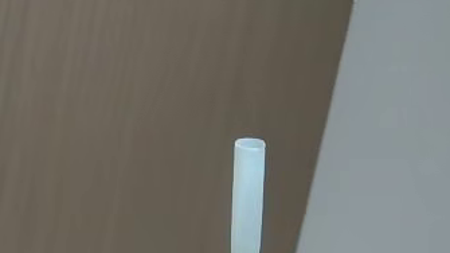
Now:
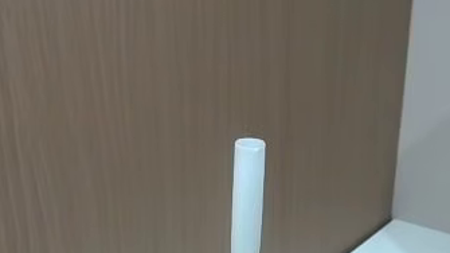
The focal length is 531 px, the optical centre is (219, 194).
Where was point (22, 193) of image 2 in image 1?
out of view
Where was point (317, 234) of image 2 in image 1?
out of view
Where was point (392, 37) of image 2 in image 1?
[293, 209]
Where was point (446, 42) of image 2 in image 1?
[334, 222]
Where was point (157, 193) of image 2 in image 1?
out of view
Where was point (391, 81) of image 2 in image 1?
[288, 244]
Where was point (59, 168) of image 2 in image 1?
out of view
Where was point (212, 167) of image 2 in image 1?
out of view
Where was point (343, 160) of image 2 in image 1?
out of view
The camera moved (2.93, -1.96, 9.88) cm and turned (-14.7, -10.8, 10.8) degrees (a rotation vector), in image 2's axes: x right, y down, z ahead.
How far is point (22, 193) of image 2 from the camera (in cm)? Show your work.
Same point in image 1: out of view, so can't triangulate
Estimated depth: about 32.7 cm
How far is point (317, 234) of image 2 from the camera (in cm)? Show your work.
Same point in image 1: out of view, so can't triangulate
Estimated depth: about 63.9 cm
